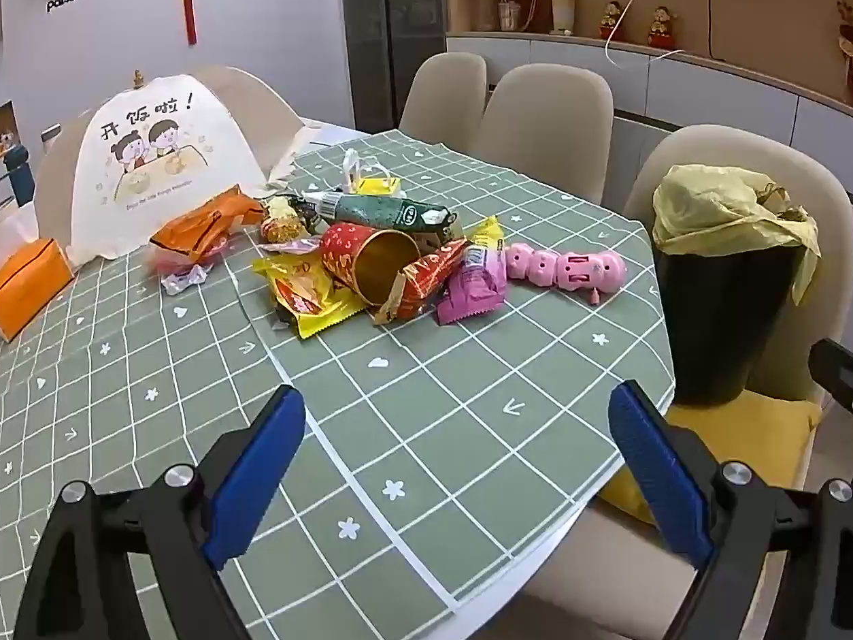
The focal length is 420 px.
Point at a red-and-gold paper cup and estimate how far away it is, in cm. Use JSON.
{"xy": [366, 259], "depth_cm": 34.2}
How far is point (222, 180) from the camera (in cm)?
57.5
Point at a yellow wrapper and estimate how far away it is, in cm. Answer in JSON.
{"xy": [317, 301], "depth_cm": 36.5}
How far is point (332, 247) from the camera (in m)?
0.363
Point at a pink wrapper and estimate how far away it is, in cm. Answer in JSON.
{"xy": [476, 286], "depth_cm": 34.4}
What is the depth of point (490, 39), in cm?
127.6
